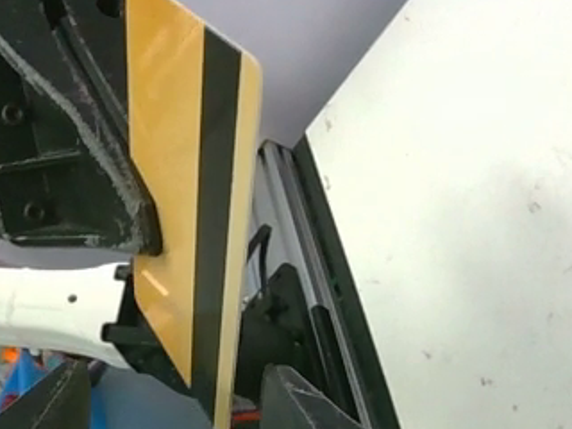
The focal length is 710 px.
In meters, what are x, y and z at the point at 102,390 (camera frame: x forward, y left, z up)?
(0.884, 0.239, -0.230)

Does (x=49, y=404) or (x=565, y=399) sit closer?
(x=49, y=404)

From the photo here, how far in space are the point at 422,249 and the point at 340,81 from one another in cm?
30.6

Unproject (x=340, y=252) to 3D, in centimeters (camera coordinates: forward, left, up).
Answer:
(57.3, -4.2, -3.1)

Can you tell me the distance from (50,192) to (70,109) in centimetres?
4.4

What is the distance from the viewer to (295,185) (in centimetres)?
68.8

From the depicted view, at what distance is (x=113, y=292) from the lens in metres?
0.48

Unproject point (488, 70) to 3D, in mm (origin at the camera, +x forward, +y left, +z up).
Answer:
(515, -136, 96)

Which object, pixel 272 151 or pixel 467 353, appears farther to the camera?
pixel 272 151

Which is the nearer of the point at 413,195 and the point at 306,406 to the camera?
the point at 306,406

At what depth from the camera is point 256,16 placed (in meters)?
0.69

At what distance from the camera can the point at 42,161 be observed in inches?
7.56

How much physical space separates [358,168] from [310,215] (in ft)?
0.23

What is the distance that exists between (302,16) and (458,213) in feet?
1.01

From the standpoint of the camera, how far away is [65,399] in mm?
112

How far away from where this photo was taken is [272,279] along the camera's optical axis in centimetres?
61.8

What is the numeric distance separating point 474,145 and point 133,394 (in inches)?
19.81

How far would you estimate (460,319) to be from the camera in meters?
0.43

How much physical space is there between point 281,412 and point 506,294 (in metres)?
0.32

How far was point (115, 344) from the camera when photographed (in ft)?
1.52

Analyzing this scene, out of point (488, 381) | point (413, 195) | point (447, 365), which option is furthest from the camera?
point (413, 195)

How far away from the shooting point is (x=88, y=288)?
48.4 centimetres

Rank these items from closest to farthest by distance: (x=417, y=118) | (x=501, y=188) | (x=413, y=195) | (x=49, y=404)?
1. (x=49, y=404)
2. (x=501, y=188)
3. (x=413, y=195)
4. (x=417, y=118)
